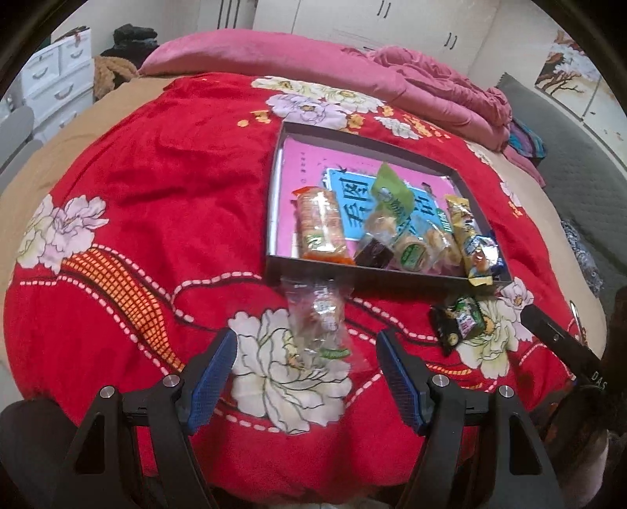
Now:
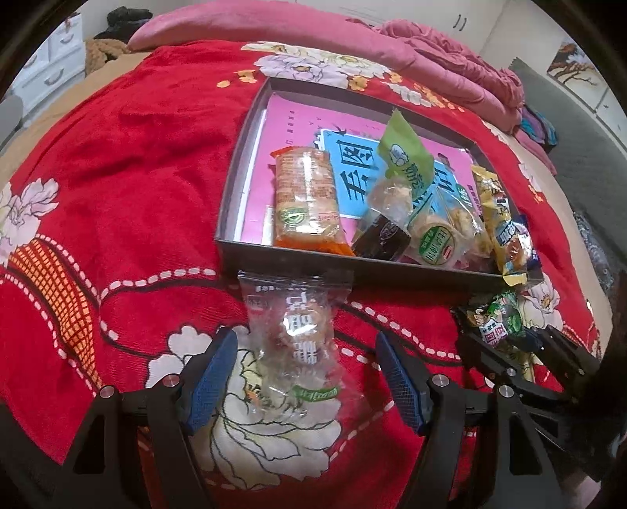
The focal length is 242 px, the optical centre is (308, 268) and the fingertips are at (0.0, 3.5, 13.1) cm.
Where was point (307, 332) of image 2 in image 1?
[329, 312]
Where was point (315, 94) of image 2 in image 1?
[320, 137]
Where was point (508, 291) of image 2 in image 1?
[476, 290]
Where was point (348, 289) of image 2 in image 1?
[352, 288]
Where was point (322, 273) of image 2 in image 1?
[334, 277]
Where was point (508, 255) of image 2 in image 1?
[473, 262]
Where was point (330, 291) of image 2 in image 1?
[340, 289]
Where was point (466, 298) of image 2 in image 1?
[441, 296]
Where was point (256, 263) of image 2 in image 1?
[291, 270]
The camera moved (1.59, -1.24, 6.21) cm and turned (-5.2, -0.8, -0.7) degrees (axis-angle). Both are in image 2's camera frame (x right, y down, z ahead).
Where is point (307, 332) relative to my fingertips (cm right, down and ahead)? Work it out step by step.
Same point in image 1: (329, 312)
Lens distortion: small
Without the rotation = (329, 312) rotated by (5.2, 0.8, 0.7) degrees = (332, 290)
Parallax in y = 290 - 332 = -42 px
Pixels from centre = 290 - 268 = 22 px
Depth = (focal length · move down - pixels from centre · move ahead) / parallax = (242 · (-1.24) - 22 · 6.21) / (-42) = (-300.08 - 136.62) / (-42) = -436.7 / (-42) = 10.4 cm
Right of the camera = (x - centre x) · depth / focal length = (307 - 308) · 10.4 / 242 = 0.0 cm
Down from the camera = (y - centre y) · depth / focal length = (332 - 268) · 10.4 / 242 = 2.8 cm
Offset = (right, down, depth) - fingertips = (0.0, 2.8, 10.4) - (0.0, 3.5, 13.1) = (0.0, -0.7, -2.7) cm
Would the fingertips close on that exact spot? maybe
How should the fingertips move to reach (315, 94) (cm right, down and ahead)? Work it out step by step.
Same point in image 1: (320, 137)
Lens distortion: too large to triangulate
Estimated depth ≈ 22.9 cm
Right of the camera ≈ 0.8 cm
Down from the camera ≈ -20.2 cm
Offset = (right, down, depth) - fingertips = (0.8, -20.2, 22.9) - (0.0, 3.5, 13.1) = (0.8, -23.7, 9.8) cm
Would the fingertips close on that exact spot? no
